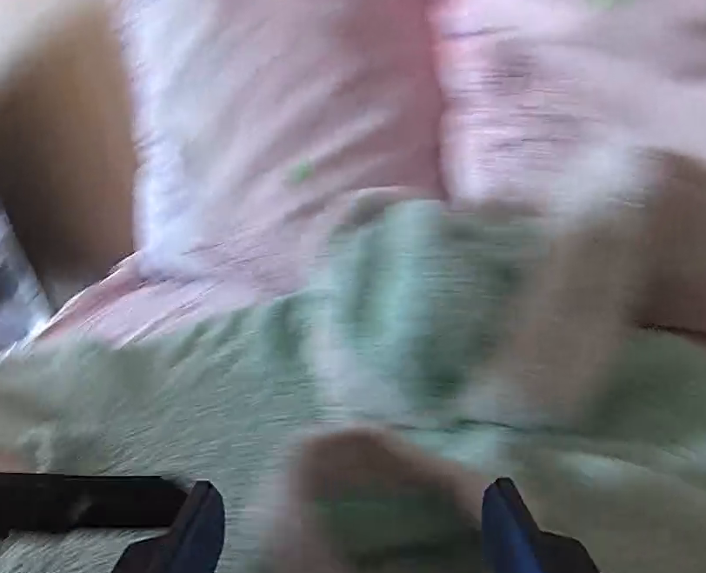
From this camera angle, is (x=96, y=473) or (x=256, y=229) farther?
(x=256, y=229)

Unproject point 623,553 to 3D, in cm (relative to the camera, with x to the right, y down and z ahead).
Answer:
(10.8, 10.1, 17.1)

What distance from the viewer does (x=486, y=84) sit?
36.8 cm

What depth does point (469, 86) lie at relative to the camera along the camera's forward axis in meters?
0.379

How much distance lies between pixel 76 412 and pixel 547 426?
0.354 m

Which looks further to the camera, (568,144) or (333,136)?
(333,136)

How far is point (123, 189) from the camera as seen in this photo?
826 mm

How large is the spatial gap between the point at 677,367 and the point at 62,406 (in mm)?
461

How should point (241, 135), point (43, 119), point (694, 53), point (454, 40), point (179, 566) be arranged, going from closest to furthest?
1. point (179, 566)
2. point (694, 53)
3. point (454, 40)
4. point (241, 135)
5. point (43, 119)

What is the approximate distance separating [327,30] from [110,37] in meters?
0.416

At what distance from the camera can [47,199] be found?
950 millimetres

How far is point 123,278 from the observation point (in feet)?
2.063

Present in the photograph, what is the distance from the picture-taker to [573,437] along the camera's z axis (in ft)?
0.789

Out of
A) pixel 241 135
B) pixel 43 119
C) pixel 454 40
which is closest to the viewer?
pixel 454 40

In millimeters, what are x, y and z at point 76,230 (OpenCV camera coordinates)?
(-545, -128, 960)

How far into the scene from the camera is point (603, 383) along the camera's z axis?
265 millimetres

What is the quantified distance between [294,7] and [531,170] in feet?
0.826

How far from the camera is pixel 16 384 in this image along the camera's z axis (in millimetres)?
446

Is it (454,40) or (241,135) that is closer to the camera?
(454,40)

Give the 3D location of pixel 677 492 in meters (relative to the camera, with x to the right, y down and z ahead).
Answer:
(0.138, 0.081, 0.182)

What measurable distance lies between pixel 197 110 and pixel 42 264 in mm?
849

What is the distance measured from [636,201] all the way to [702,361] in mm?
106

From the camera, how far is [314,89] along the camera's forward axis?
454mm
